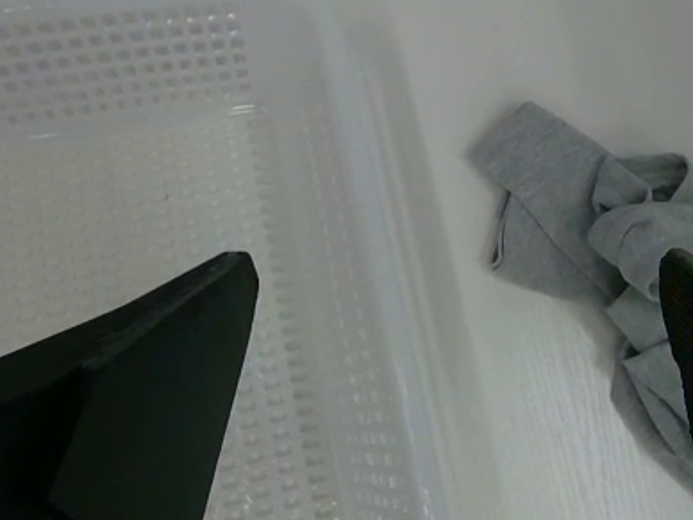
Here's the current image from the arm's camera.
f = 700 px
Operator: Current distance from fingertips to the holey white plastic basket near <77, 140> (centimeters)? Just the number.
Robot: 36
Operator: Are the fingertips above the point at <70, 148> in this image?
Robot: no
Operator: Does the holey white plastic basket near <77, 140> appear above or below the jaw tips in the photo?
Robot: above
